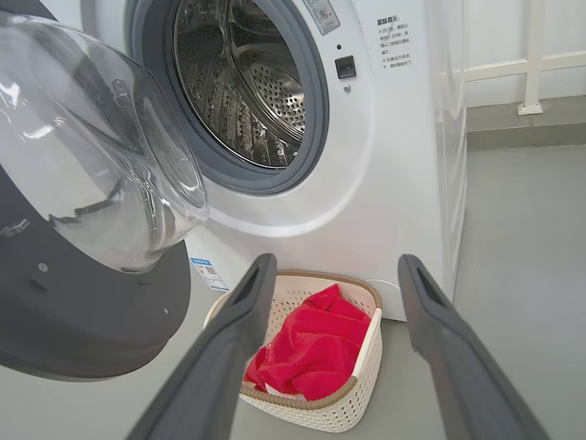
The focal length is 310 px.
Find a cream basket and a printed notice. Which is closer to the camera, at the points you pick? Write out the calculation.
Cream basket: at (331, 413), depth ≈ 40.9 cm
Printed notice: at (393, 28), depth ≈ 30.0 cm
Depths: 30.0 < 40.9
Closer to the camera: printed notice
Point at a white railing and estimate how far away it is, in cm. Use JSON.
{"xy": [580, 60], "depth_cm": 94.2}
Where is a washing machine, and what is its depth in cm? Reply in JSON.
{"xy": [306, 72], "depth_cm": 37.9}
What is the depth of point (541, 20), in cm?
91.3
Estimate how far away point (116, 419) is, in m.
0.611
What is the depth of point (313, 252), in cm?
56.7
